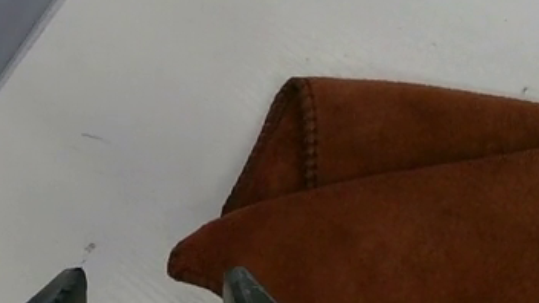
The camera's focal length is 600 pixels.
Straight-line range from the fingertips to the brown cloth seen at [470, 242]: one hundred twenty-nine millimetres.
